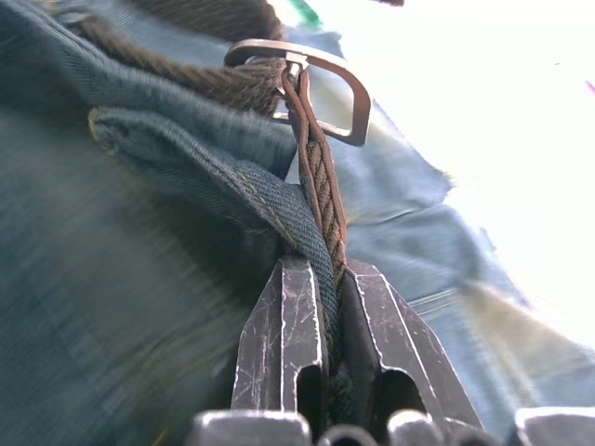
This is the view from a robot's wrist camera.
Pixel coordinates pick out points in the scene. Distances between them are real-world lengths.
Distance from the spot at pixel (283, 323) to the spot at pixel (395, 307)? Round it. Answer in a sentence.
The estimated distance from the spot at pixel (283, 323) to the spot at pixel (395, 307) is 2 centimeters.
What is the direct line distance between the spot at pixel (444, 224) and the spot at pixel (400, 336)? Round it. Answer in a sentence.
The spot at pixel (444, 224) and the spot at pixel (400, 336) are 24 centimeters apart.
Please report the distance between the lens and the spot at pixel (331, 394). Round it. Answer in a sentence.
The camera depth at the spot at pixel (331, 394) is 7 centimeters.
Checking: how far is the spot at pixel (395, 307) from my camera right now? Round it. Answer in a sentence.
The picture puts the spot at pixel (395, 307) at a depth of 7 centimeters.
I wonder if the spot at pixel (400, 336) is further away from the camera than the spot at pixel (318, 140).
no
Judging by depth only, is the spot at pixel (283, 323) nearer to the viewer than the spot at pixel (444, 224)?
yes
